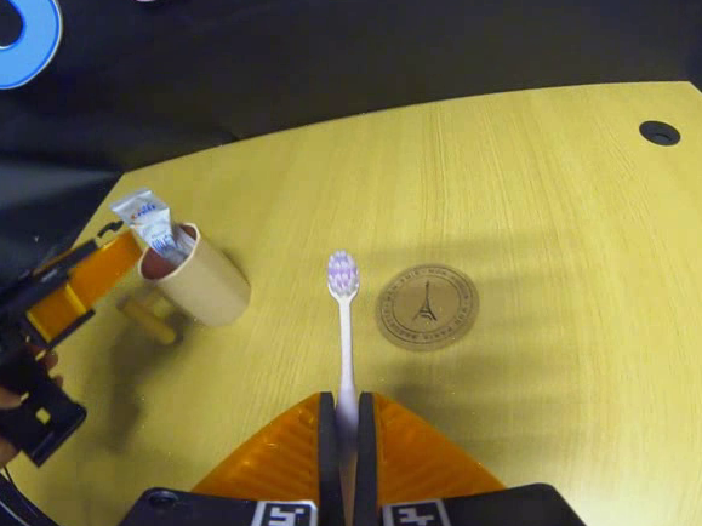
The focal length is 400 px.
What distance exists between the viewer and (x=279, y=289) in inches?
16.07

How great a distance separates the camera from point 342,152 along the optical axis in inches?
21.41

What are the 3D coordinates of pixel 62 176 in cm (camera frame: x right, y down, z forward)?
(-65.0, -20.8, 68.7)

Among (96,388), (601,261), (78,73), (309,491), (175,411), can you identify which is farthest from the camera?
(78,73)

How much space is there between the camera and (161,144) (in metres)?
0.64

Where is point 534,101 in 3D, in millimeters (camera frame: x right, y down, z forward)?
(267, -256, 473)

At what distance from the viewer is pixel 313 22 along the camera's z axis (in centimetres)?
39.6

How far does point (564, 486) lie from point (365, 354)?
8.15 inches

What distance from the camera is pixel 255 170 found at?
0.59 metres

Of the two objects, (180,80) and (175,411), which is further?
(180,80)

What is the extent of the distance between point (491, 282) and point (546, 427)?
5.96 inches

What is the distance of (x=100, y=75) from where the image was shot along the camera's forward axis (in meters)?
0.45

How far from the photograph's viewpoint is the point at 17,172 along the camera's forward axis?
62.9 cm

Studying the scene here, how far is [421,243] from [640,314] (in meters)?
0.23

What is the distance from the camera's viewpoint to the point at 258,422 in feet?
1.02

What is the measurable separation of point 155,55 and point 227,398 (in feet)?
1.67

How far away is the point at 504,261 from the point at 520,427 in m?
0.17

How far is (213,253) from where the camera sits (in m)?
0.36

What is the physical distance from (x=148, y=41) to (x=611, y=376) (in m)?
0.67

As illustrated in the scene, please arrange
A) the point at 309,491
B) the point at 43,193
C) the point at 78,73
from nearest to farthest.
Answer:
1. the point at 309,491
2. the point at 78,73
3. the point at 43,193

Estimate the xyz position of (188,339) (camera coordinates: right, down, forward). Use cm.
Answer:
(-17.7, 9.9, 39.9)

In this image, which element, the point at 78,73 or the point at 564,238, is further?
the point at 78,73

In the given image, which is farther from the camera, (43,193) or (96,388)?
(43,193)
